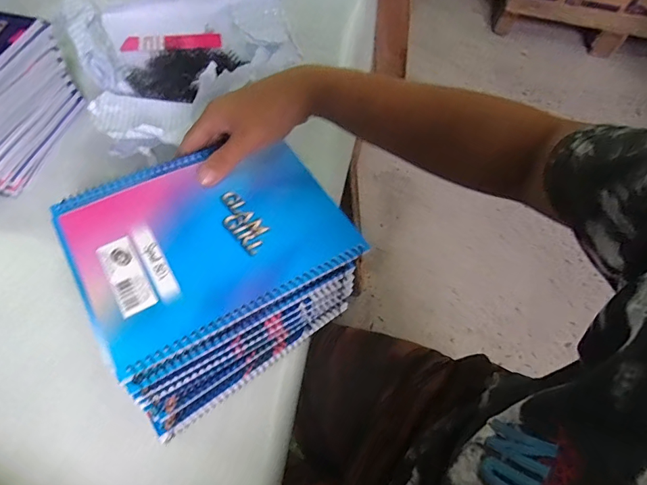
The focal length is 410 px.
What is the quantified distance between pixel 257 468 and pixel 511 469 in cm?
18.4

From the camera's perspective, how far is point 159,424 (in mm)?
313

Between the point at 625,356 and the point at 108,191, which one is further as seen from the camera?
the point at 108,191

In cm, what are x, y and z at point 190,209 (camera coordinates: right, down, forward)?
(-10.7, -2.6, 31.9)

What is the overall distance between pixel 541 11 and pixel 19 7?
7.174 ft

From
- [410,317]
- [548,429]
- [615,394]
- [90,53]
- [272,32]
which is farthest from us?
[410,317]

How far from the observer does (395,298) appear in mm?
1298

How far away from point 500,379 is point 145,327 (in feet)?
1.326

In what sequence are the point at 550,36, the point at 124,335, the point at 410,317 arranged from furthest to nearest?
the point at 550,36 > the point at 410,317 > the point at 124,335

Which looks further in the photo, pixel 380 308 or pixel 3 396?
pixel 380 308

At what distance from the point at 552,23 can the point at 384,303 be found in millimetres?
1741

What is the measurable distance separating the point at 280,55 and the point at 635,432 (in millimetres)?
489

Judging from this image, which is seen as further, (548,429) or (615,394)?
(548,429)

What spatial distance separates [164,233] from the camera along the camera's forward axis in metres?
0.307

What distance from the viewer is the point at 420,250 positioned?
4.560 ft

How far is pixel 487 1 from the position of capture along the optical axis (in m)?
2.113

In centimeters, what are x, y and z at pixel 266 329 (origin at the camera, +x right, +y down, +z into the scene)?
(-4.7, 7.1, 33.0)

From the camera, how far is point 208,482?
0.305 metres

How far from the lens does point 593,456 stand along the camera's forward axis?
0.656 feet

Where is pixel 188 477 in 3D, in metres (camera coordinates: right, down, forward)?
(-0.103, 0.180, 0.305)

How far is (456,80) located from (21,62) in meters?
2.146

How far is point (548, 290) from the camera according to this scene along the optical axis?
4.524 ft

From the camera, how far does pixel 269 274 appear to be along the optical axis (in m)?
0.297
